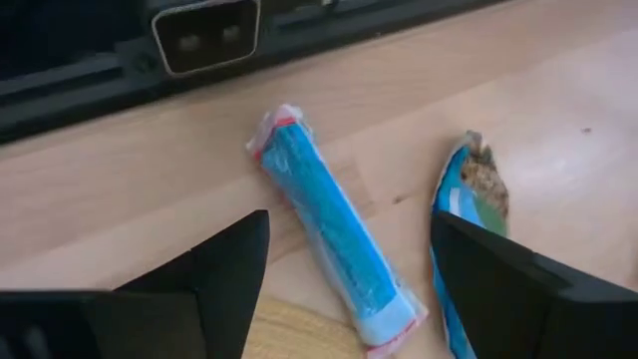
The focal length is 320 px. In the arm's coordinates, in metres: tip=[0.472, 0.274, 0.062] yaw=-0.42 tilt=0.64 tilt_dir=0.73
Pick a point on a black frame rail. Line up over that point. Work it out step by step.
Black frame rail: at (90, 74)
Going straight down, the gripper lands at: (314, 237)
Offset right in the picture ≈ -0.104 m
Offset up in the picture ≈ 0.072 m
Picture right, in the arm's axes = (cos(yaw), sin(yaw)) = (cos(-0.42), sin(-0.42)) = (0.913, -0.408)
Picture up, in the arm's axes = (-sin(yaw), cos(yaw)) = (0.408, 0.913)
Move = offset right * picture right + offset up * picture up = -0.104 * (0.913, -0.408) + 0.072 * (0.408, 0.913) = (-0.066, 0.108) m
Goal = tip + move = (0.472, 0.274) + (-0.066, 0.108) = (0.406, 0.382) m
Distance to move = sqrt((-0.066)^2 + 0.108^2) = 0.127 m
Lined up to begin with (within 0.02 m)? 0.127 >= 0.02, so no
